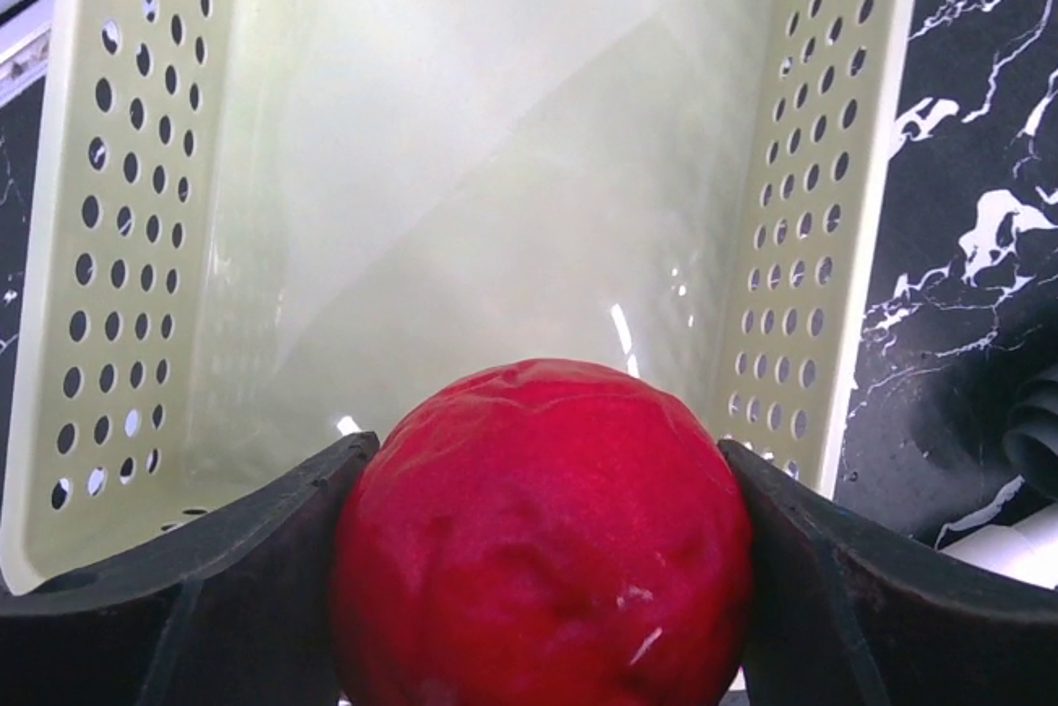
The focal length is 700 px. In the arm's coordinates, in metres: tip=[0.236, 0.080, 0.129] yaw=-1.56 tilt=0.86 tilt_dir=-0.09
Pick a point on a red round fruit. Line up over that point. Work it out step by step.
Red round fruit: at (544, 572)
Going straight down, the gripper lands at: (542, 455)
Offset right in the picture: about -0.005 m
Offset up in the picture: about -0.007 m
Picture right, in the arm's axes = (cos(yaw), sin(yaw)) = (cos(-1.56), sin(-1.56)) = (0.011, -1.000)
Picture up, in the arm's axes = (-sin(yaw), cos(yaw)) = (1.000, 0.011)
Move = offset right * picture right + offset up * picture up = -0.005 * (0.011, -1.000) + (-0.007) * (1.000, 0.011) = (-0.007, 0.005) m
New position = tip + move = (0.236, 0.080) + (-0.007, 0.005) = (0.229, 0.085) m
Distance to move = sqrt((-0.007)^2 + 0.005^2) = 0.009 m
Lined up already (within 0.02 m)? 0.009 < 0.02, so yes
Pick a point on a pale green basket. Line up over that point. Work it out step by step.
Pale green basket: at (401, 179)
Going straight down, the gripper lands at: (542, 455)
Offset right in the picture: about -0.039 m
Offset up in the picture: about 0.083 m
Picture right, in the arm's axes = (cos(yaw), sin(yaw)) = (cos(-1.56), sin(-1.56)) = (0.011, -1.000)
Picture up, in the arm's axes = (-sin(yaw), cos(yaw)) = (1.000, 0.011)
Move = offset right * picture right + offset up * picture up = -0.039 * (0.011, -1.000) + 0.083 * (1.000, 0.011) = (0.083, 0.040) m
New position = tip + move = (0.236, 0.080) + (0.083, 0.040) = (0.319, 0.120) m
Distance to move = sqrt(0.083^2 + 0.040^2) = 0.092 m
Lined up already (within 0.02 m)? 0.092 >= 0.02, so no
